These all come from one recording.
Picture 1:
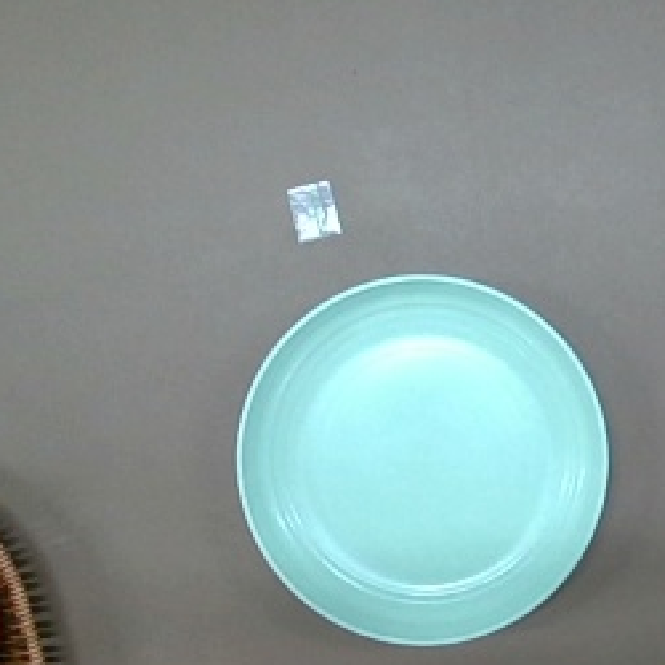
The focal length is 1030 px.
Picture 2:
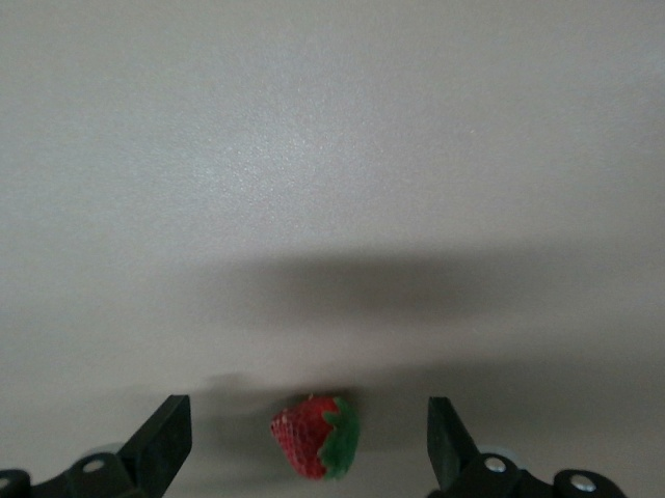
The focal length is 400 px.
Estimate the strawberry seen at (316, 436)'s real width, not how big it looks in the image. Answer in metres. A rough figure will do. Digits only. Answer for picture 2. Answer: 0.03
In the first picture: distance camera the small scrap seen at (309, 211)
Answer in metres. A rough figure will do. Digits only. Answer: 0.56
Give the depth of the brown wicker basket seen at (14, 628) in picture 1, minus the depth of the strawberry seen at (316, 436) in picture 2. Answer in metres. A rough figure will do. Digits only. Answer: 0.41
